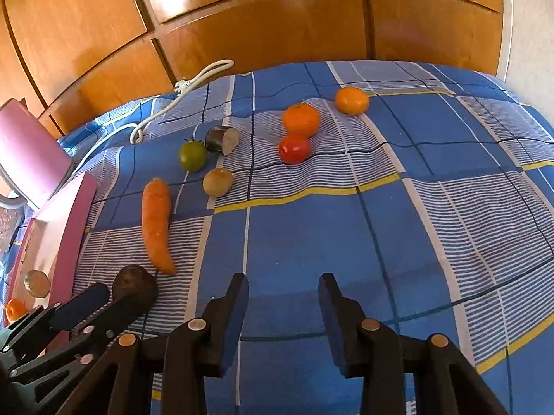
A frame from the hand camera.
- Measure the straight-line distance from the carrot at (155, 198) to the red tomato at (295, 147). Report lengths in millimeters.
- ~136mm
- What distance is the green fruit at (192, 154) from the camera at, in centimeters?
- ~22.8cm
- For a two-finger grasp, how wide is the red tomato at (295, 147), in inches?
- ~1.2in
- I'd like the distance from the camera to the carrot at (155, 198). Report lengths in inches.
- ~7.7in
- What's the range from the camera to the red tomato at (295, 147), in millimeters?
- ~208mm
